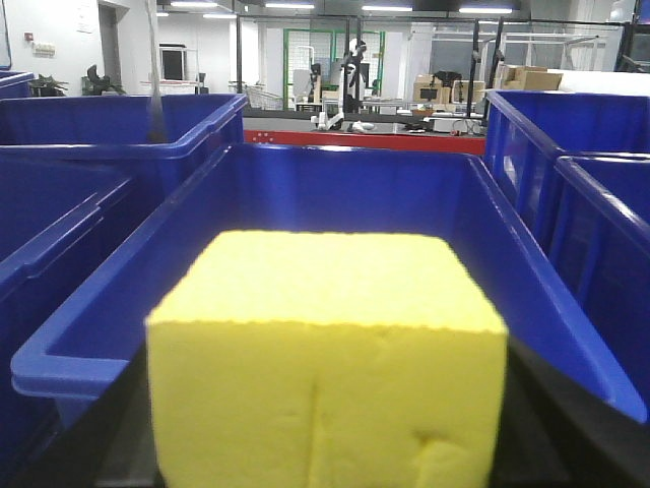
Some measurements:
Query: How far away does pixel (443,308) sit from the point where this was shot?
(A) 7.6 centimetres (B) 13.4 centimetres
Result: A
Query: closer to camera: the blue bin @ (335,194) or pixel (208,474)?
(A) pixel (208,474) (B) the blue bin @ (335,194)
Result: A
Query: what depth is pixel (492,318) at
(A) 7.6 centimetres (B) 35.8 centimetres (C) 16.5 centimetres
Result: A
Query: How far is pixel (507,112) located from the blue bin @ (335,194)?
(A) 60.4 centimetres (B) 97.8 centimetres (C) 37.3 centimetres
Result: C
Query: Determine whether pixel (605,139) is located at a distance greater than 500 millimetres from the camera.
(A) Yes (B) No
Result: A
